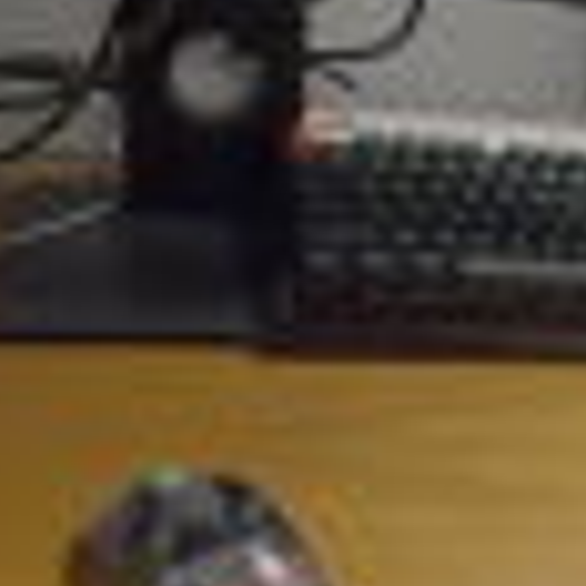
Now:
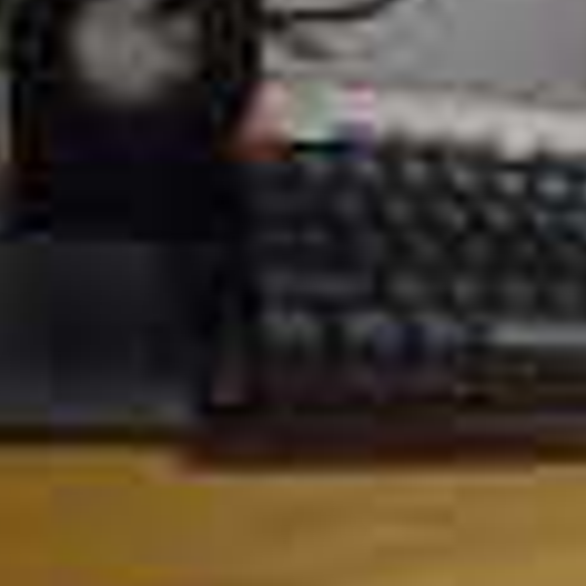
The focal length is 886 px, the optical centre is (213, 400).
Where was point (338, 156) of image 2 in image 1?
[359, 153]
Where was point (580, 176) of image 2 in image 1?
[540, 165]
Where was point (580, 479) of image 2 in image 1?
[535, 374]
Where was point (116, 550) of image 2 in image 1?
[207, 405]
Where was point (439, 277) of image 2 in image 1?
[428, 232]
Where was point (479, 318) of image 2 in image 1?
[454, 255]
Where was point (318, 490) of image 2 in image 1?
[344, 374]
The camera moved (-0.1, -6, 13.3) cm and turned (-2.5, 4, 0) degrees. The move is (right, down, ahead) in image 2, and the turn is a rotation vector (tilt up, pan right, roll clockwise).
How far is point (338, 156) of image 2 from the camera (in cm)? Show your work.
In image 1: (359, 153)
Lens distortion: too large to triangulate
Estimated depth ≈ 33.6 cm
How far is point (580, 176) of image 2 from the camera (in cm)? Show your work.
In image 1: (540, 165)
Lens distortion: too large to triangulate
Estimated depth ≈ 35.0 cm
